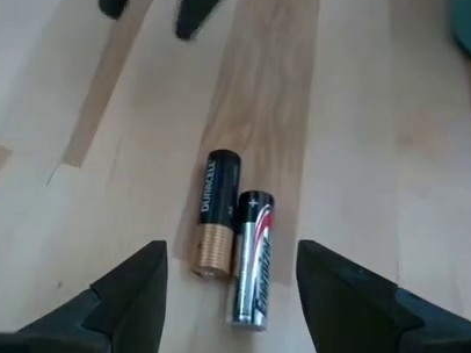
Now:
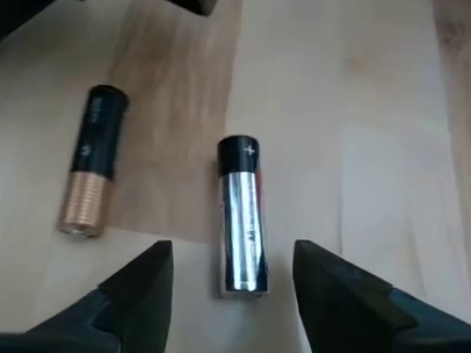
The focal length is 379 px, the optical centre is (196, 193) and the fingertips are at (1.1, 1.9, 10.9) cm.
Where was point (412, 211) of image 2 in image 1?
[457, 271]
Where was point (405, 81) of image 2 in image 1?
[447, 156]
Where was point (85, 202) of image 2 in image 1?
[214, 249]
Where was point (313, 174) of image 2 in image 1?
[376, 235]
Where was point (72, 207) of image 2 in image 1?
[204, 253]
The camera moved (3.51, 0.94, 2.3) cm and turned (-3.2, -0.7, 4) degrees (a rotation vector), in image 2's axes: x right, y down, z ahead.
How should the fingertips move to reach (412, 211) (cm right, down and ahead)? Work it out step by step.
In image 1: (457, 271)
Lens distortion: small
With the camera's turn undone = (457, 271) rotated by (3.2, 0.7, -4) degrees = (466, 231)
Disparity in x = 466 − 412 = 54 px
Pixels from centre = 466 − 196 = 270 px
Depth = (focal length × move right − pixels from centre × move ahead) / disparity = (379 × 3.51 − 270 × 2.3) / 54 = (1330.29 − 621) / 54 = 709.29 / 54 = 13.1 cm
Right of the camera = (x − centre x) × depth / focal length = (412 − 196) × 13.1 / 379 = 7.5 cm
Down from the camera = (y − centre y) × depth / focal length = (211 − 193) × 13.1 / 379 = 0.6 cm
Offset = (right, down, depth) − fingertips = (7.5, 0.6, 13.1) − (1.1, 1.9, 10.9) = (6.4, -1.3, 2.2) cm
Is that point where the fingertips would close? no
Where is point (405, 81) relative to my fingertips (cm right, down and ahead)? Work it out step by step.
In image 1: (447, 156)
Lens distortion: small
With the camera's turn undone = (447, 156) rotated by (3.2, 0.7, -4) degrees = (452, 116)
Disparity in x = 452 − 405 = 47 px
Pixels from centre = 452 − 196 = 256 px
Depth = (focal length × move right − pixels from centre × move ahead) / disparity = (379 × 3.51 − 256 × 2.3) / 47 = (1330.29 − 588.8) / 47 = 741.49 / 47 = 15.8 cm
Right of the camera = (x − centre x) × depth / focal length = (405 − 196) × 15.8 / 379 = 8.7 cm
Down from the camera = (y − centre y) × depth / focal length = (81 − 193) × 15.8 / 379 = -4.7 cm
Offset = (right, down, depth) − fingertips = (8.7, -4.7, 15.8) − (1.1, 1.9, 10.9) = (7.6, -6.6, 4.9) cm
Is that point where the fingertips would close? no
